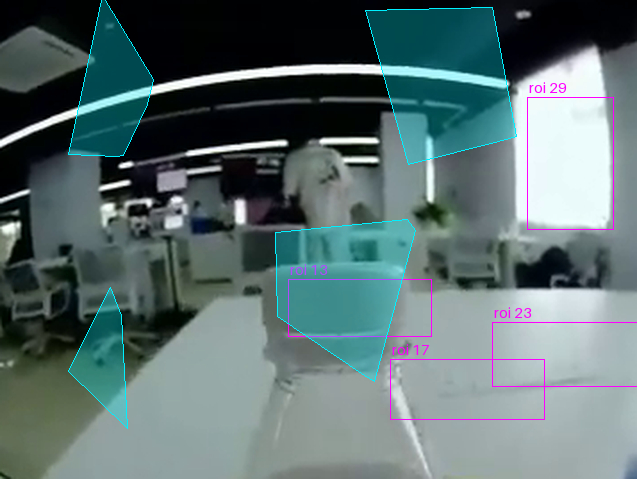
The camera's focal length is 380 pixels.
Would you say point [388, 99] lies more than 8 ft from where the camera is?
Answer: yes
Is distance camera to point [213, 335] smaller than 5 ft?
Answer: yes
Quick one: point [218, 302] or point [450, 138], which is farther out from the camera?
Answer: point [450, 138]
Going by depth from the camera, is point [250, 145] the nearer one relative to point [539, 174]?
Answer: no
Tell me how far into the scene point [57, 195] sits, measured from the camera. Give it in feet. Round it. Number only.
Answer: 15
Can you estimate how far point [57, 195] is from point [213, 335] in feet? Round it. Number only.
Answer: 17
